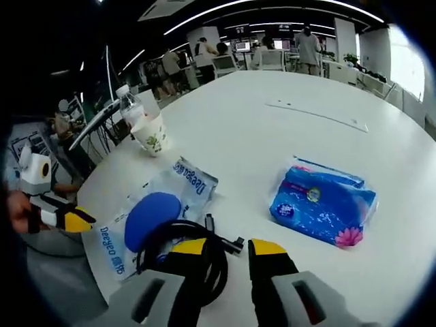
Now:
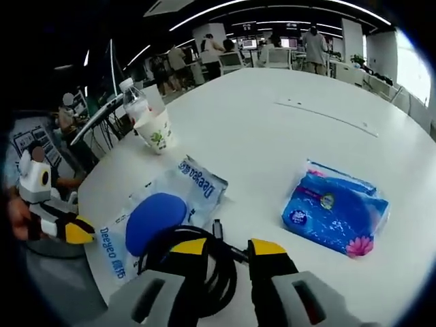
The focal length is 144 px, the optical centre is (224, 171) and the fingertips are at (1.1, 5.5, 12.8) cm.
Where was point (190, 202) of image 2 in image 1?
[184, 199]
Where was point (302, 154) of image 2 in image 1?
[289, 151]
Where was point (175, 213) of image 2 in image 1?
[170, 210]
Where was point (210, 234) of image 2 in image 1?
[203, 228]
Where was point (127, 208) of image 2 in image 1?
[125, 207]
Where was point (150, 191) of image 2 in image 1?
[147, 191]
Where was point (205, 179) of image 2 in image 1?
[197, 178]
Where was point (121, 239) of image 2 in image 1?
[120, 237]
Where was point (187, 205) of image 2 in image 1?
[181, 202]
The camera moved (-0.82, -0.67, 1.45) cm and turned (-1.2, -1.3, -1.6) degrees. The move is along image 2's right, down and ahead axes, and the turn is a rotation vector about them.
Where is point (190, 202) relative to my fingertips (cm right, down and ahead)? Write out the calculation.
Match in image 1: (184, 199)
Lens distortion: small
Corrected for the turn = (184, 199) rotated by (1.2, 1.3, 1.6) degrees = (187, 195)
Shift in y = 195 - 202 = -7 px, too small to triangulate
Depth by eye: about 18.0 cm
Right of the camera: about -4.4 cm
Down from the camera: about 4.0 cm
From the fingertips = (right, down, depth) - fingertips = (-4.4, 4.0, 18.0) - (1.1, 5.5, 12.8) = (-5.5, -1.5, 5.2) cm
Between the fingers? no
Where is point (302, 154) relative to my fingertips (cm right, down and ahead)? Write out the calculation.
Match in image 1: (289, 151)
Lens distortion: too large to triangulate
Depth by eye: about 20.7 cm
Right of the camera: about 12.5 cm
Down from the camera: about -2.8 cm
From the fingertips = (right, down, depth) - fingertips = (12.5, -2.8, 20.7) - (1.1, 5.5, 12.8) = (11.4, -8.3, 7.9) cm
Between the fingers? no
